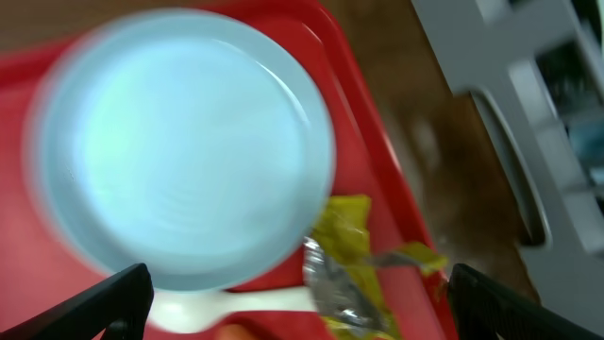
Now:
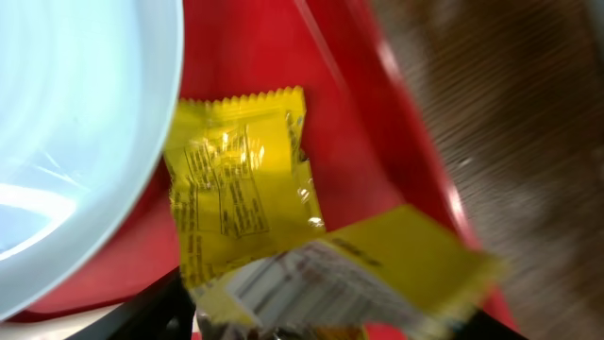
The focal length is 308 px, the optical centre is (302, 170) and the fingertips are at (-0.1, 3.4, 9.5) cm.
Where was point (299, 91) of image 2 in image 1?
[366, 197]
